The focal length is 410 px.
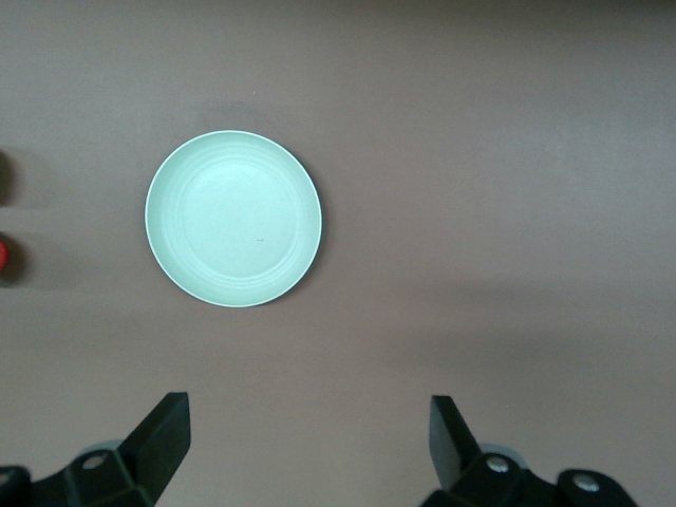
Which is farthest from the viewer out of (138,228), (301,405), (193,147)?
(301,405)

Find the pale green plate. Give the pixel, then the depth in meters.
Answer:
[235, 219], 0.542 meters

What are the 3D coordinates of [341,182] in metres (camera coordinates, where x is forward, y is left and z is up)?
(0.539, -0.001, 0.096)

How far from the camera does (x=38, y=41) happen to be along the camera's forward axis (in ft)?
1.684

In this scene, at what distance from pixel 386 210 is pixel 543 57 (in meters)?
0.277

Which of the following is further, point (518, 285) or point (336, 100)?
point (518, 285)

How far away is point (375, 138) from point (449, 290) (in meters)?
0.227

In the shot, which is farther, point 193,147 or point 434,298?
point 434,298

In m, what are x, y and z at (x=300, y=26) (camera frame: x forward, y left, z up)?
(0.510, 0.051, 0.287)

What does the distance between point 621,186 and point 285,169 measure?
1.459 ft

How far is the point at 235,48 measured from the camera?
51.4cm

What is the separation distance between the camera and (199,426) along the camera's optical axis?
591 millimetres

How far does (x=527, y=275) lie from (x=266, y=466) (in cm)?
46.5

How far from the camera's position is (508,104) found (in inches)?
20.58

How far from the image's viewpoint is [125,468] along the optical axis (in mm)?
109

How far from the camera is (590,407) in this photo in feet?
1.918

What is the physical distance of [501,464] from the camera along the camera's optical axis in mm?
103

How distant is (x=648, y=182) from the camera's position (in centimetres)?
53.7
